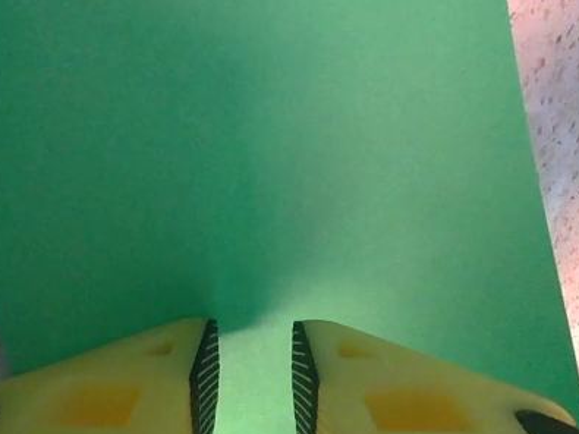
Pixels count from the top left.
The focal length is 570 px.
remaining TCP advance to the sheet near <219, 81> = 0.8 centimeters
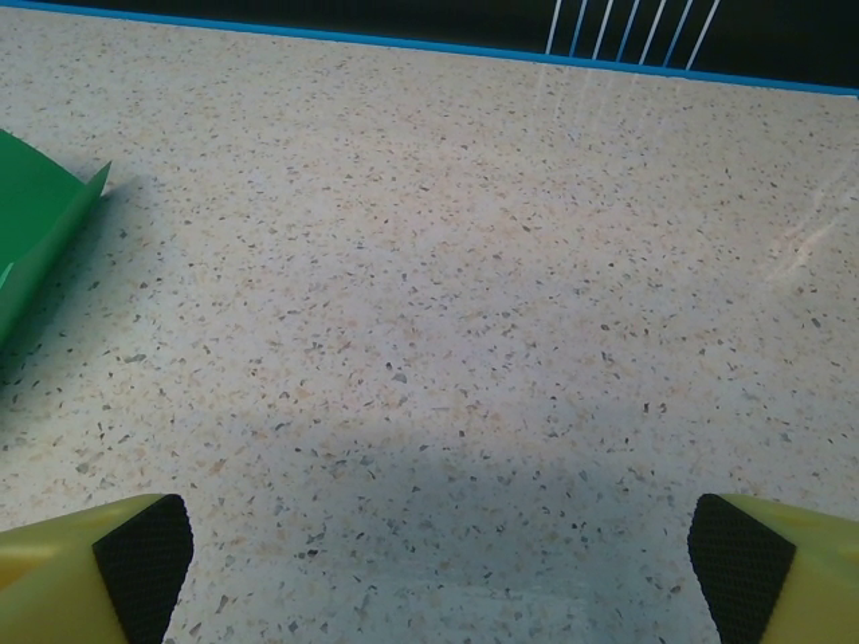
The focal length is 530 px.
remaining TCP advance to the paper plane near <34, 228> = 13.9 centimeters
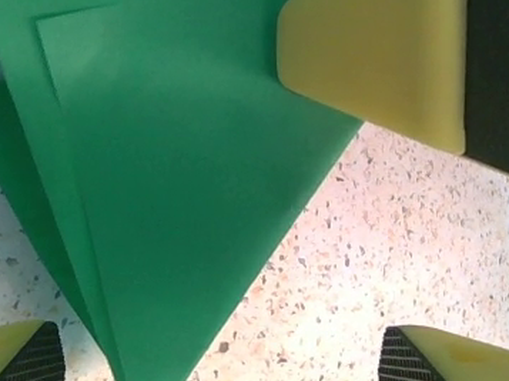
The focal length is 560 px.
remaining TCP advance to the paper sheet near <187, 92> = 3.4 centimeters
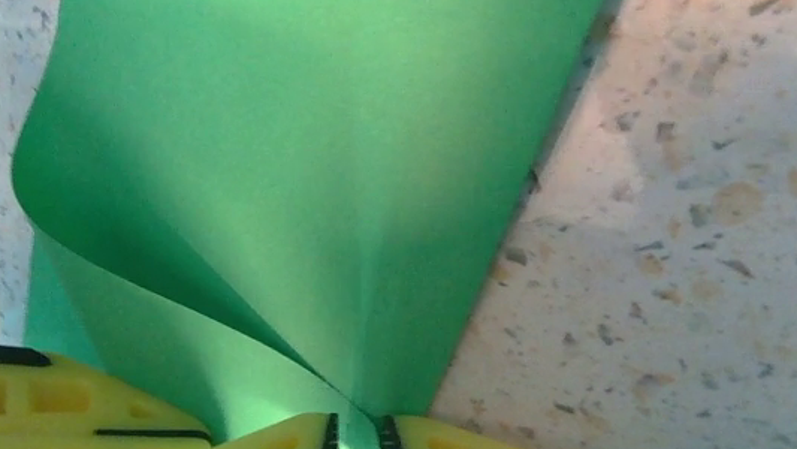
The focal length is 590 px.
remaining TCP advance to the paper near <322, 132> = 1.5 centimeters
